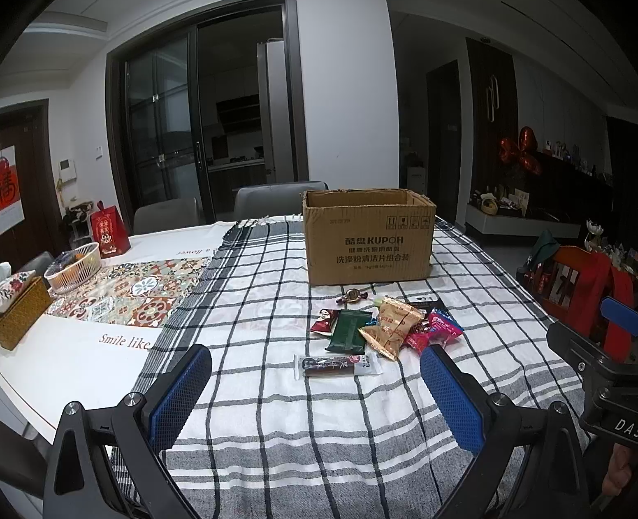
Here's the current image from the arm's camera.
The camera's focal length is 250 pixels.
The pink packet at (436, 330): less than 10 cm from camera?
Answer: Nope.
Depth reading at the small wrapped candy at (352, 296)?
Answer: 42.0 cm.
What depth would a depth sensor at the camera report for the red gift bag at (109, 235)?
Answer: 69.0 cm.
